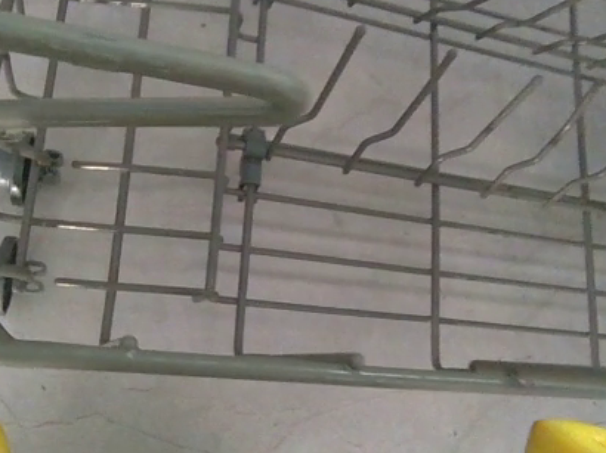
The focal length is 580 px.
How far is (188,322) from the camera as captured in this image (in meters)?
0.300

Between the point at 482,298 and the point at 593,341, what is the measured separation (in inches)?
3.49

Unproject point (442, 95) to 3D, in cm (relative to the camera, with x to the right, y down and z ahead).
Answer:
(9.2, -8.8, 39.5)

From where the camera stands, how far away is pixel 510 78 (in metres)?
0.418

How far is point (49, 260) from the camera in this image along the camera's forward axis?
28.1cm

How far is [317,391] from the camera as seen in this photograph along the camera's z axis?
31.7cm

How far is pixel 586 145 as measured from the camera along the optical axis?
426 mm

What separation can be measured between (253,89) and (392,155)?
29.2cm

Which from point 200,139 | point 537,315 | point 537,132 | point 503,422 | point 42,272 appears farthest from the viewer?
point 537,132

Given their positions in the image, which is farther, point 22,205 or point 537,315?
point 537,315

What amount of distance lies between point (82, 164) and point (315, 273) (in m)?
0.141

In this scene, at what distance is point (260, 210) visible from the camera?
32.9cm

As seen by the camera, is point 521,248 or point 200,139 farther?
point 521,248

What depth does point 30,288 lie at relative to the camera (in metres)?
0.273

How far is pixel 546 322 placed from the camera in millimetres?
384

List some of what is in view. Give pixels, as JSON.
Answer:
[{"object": "grey wire dish rack", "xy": [93, 39]}]

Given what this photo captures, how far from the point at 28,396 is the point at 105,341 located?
4.3 cm

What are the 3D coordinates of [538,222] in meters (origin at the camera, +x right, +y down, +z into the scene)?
(0.158, -0.003, 0.400)
